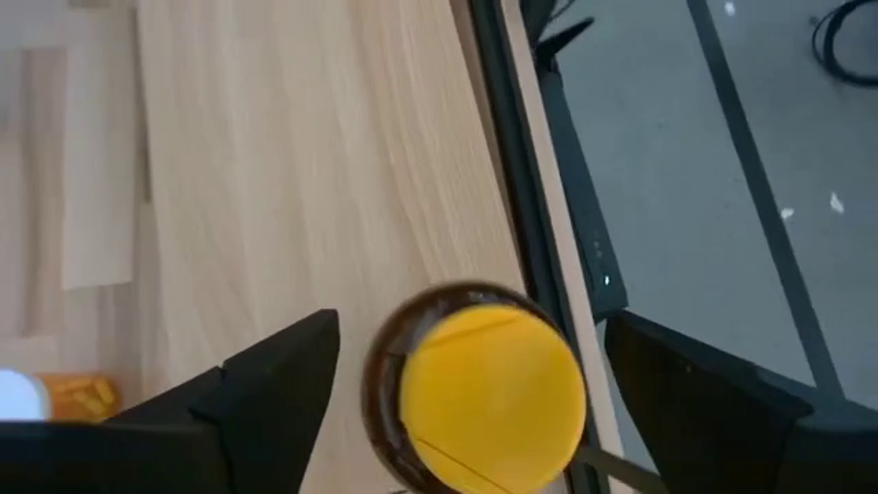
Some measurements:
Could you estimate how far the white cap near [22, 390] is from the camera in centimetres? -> 20.3 cm
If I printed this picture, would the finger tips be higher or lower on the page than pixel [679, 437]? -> higher
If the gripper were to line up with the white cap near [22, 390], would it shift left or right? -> left
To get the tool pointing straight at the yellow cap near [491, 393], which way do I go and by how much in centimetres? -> right: 0.3 cm, down: 1.7 cm
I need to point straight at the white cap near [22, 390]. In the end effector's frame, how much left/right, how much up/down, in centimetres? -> left: 19.9 cm, down: 7.5 cm
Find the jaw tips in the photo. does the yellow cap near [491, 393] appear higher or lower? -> lower
